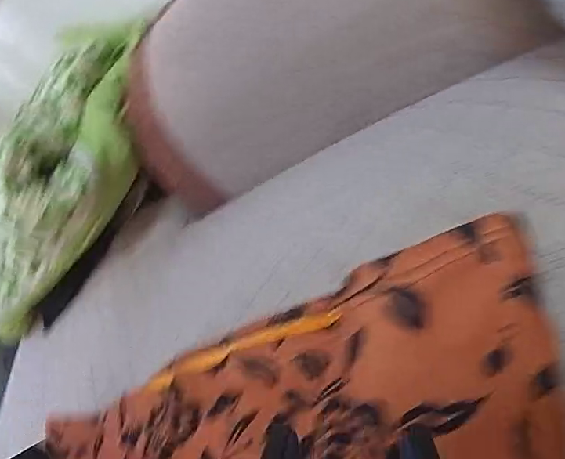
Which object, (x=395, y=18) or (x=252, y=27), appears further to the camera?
(x=252, y=27)

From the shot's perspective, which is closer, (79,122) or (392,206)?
(392,206)

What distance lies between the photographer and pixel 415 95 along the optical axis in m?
0.420

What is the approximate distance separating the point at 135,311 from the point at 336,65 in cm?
32.0

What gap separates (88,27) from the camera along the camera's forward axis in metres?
0.764

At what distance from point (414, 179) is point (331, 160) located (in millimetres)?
110

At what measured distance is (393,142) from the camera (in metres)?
0.357

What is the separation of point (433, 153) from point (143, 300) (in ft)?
1.118

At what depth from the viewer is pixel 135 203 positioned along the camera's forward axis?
0.681 meters

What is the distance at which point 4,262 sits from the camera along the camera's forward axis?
605 mm

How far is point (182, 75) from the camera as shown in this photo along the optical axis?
500mm

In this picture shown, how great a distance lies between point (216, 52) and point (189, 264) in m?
0.215

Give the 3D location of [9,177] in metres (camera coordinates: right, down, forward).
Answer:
(-0.320, -0.072, 0.508)

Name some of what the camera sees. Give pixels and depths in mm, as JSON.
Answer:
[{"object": "green patterned cushion", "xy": [45, 196], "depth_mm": 511}, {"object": "sofa armrest", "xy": [335, 17], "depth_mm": 403}]

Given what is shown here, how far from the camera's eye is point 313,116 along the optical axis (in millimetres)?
469

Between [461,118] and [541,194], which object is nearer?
[541,194]

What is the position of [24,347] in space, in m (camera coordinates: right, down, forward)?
(-0.483, 0.196, 0.795)

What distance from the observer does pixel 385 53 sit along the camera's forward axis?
1.332 feet
